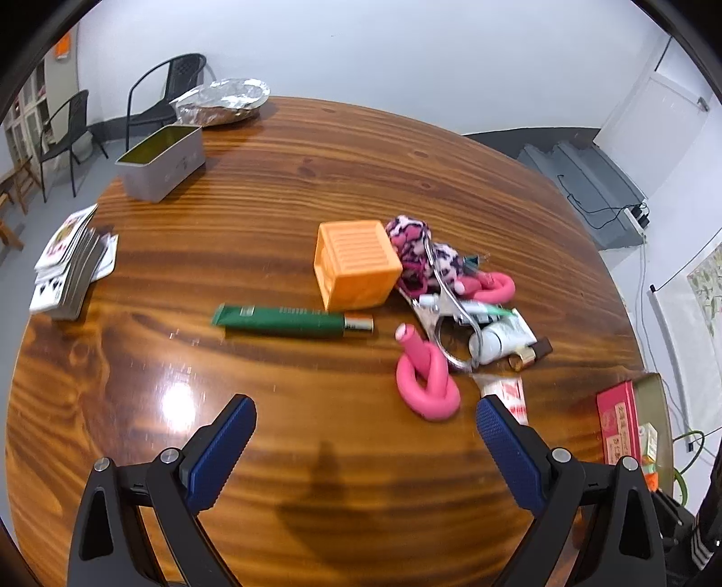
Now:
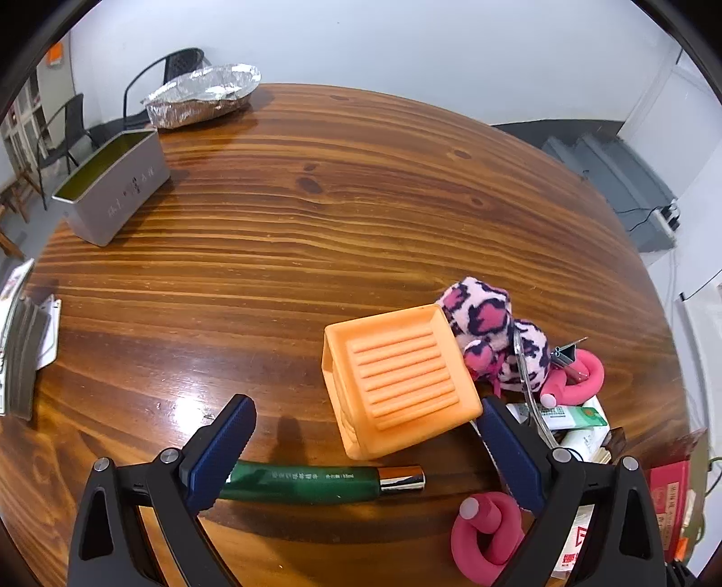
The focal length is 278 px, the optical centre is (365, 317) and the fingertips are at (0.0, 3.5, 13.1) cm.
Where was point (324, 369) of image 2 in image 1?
[315, 264]
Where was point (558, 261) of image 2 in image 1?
[492, 227]
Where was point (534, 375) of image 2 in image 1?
[446, 272]
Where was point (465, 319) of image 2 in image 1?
[397, 234]
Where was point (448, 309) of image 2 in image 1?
[388, 229]
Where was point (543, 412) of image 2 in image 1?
[457, 298]
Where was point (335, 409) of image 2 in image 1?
[320, 282]
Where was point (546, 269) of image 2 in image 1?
[478, 230]
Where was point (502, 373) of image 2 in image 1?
[425, 270]
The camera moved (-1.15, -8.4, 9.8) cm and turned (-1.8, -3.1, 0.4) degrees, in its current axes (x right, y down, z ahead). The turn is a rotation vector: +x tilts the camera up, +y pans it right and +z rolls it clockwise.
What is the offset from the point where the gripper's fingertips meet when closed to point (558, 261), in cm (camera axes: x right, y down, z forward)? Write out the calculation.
Match in image 1: (492, 227)
Lens distortion: too large to triangulate
Depth by eye ~ 25.3 cm
Right of the camera ~ 21.7 cm
Down from the camera ~ -6.4 cm
Offset = (right, down, depth) - fingertips = (21.7, -6.4, 25.3) - (0.0, 3.5, 13.1) = (21.7, -9.9, 12.2) cm
Between the fingers? no
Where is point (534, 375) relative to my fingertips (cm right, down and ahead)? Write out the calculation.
Match in image 1: (446, 272)
Lens distortion: too large to triangulate
Depth by eye ~ 13.8 cm
Right of the camera ~ 9.8 cm
Down from the camera ~ 3.4 cm
Offset = (right, down, depth) - fingertips = (9.8, 3.4, 13.8) - (0.0, 3.5, 13.1) = (9.8, -0.1, 0.7) cm
Between the fingers? no
